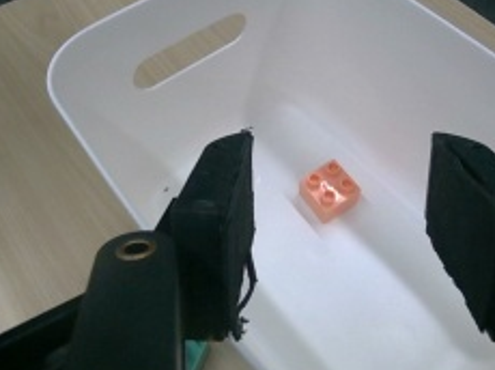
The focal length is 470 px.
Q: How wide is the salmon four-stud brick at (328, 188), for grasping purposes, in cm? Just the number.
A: 3.4
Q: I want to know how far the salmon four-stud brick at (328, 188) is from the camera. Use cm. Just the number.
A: 32.9
